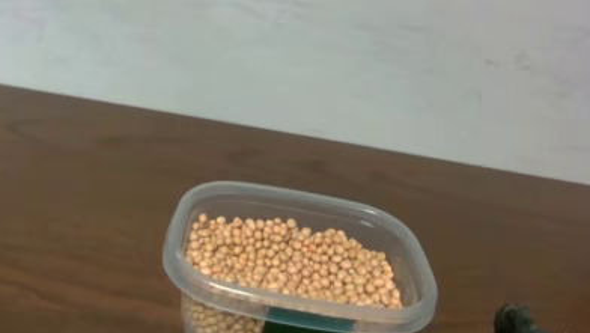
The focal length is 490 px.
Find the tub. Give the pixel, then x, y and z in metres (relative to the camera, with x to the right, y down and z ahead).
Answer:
[408,309], at (0.060, 0.076, 0.265)

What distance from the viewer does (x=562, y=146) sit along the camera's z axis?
67.3cm

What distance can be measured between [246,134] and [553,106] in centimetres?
38.0

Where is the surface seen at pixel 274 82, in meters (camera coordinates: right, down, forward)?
(-0.026, -0.101, 0.599)

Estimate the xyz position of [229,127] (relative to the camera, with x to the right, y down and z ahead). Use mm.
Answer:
(-82, -48, 602)

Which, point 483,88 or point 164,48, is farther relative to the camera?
point 483,88

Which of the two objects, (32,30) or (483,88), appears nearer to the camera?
(32,30)

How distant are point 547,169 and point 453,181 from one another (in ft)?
0.580

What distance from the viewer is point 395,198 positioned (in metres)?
0.527

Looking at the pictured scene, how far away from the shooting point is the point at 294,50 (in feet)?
1.917

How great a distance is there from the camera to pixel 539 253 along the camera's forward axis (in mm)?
483

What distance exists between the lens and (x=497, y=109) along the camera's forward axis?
0.640 metres

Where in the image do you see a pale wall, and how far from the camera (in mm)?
(363, 30), 582 mm

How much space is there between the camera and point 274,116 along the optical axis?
0.620 meters

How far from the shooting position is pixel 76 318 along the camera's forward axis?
0.293m

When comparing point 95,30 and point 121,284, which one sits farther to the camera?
point 95,30

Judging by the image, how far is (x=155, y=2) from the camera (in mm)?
543

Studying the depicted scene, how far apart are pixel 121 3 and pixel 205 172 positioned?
222 mm

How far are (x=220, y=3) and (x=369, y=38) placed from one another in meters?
0.175
